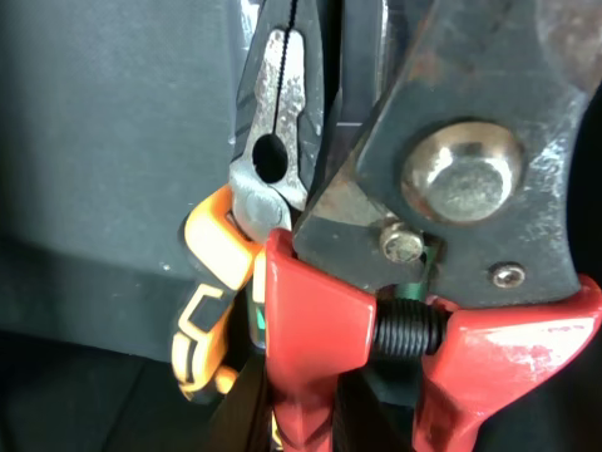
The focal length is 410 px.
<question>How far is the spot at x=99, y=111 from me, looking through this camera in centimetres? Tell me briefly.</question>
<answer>12.5 cm, roughly.</answer>
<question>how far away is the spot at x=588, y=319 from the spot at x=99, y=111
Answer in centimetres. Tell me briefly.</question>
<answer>roughly 13.3 cm</answer>
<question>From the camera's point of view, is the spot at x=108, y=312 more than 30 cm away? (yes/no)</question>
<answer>No.</answer>
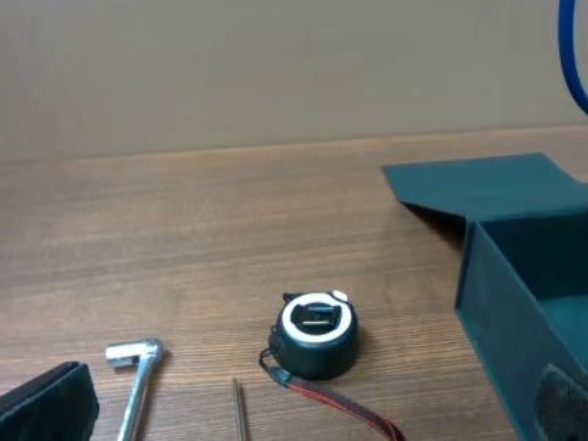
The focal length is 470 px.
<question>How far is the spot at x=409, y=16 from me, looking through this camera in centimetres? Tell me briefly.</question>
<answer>53.7 cm, roughly.</answer>
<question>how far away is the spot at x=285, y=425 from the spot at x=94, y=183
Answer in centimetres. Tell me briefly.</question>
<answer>roughly 40.4 cm</answer>
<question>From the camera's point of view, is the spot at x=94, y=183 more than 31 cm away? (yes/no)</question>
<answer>Yes.</answer>
